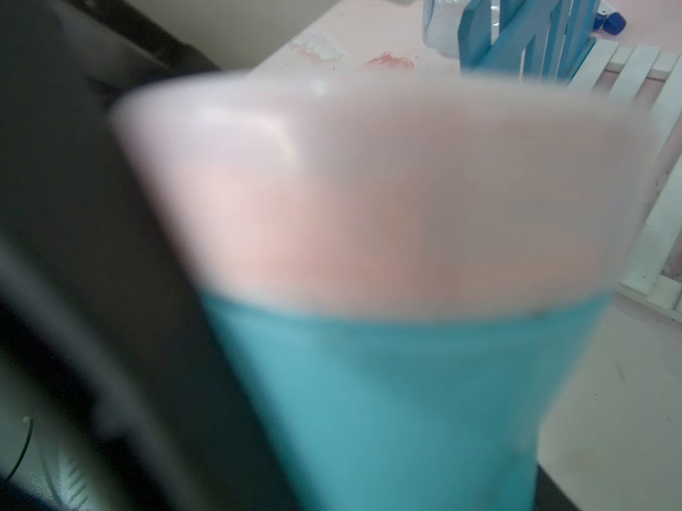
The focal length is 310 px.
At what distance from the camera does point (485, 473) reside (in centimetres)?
7.2

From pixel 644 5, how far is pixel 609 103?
0.512 feet

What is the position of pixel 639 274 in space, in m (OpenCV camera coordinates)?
(0.199, 0.012, 0.185)

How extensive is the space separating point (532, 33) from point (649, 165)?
144mm

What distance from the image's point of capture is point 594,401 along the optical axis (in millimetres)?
186

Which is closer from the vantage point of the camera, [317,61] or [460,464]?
[460,464]

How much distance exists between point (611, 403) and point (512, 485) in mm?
186

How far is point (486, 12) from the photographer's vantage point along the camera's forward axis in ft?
0.417

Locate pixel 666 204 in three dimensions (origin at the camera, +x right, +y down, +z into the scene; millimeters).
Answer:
(229, -33, 192)

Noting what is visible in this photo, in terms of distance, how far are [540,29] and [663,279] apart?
0.549 feet

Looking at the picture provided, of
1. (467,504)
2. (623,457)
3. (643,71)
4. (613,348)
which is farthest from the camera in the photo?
(643,71)

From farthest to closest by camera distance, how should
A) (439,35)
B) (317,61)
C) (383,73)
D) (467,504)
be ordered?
(317,61) > (383,73) > (439,35) > (467,504)

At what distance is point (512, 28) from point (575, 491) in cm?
24.6

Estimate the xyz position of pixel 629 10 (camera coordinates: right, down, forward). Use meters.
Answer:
(0.302, -0.239, 0.281)

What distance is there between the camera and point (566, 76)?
25.5cm

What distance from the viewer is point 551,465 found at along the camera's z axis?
184 mm

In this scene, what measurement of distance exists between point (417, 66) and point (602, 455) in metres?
0.395

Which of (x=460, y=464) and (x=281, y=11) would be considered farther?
(x=281, y=11)

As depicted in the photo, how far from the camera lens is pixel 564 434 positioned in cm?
18.7

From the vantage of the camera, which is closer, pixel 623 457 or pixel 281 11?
pixel 623 457

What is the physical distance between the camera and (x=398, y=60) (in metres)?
0.393

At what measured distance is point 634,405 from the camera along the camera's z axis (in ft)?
0.581

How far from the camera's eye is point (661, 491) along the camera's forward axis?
0.160 meters
